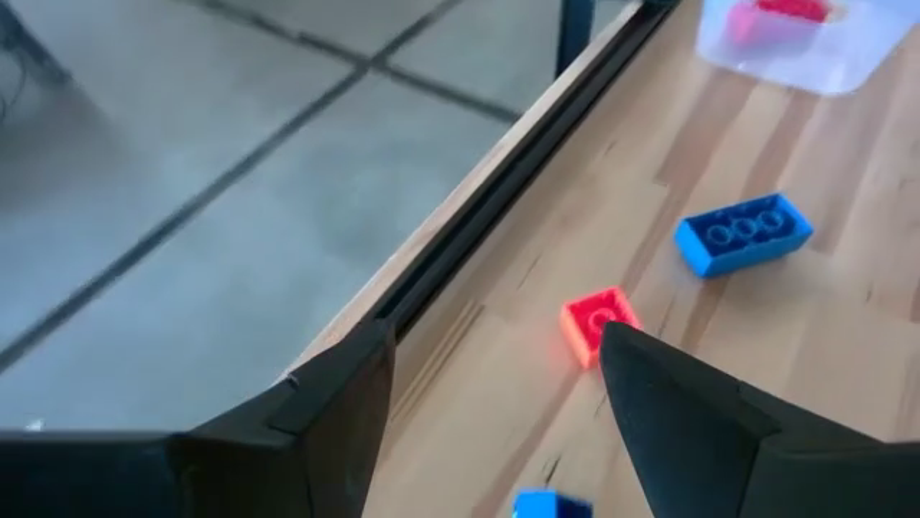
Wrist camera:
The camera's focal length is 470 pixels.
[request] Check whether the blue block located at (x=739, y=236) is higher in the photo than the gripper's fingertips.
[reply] Yes.
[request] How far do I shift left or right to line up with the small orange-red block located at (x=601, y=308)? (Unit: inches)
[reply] Right: 2.5 in.
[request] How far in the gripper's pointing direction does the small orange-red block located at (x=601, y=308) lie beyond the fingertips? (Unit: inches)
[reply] 5.1 in.
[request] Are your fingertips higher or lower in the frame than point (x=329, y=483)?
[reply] Higher.
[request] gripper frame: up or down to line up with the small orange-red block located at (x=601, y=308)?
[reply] Down.
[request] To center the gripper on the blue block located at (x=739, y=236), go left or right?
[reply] Right.
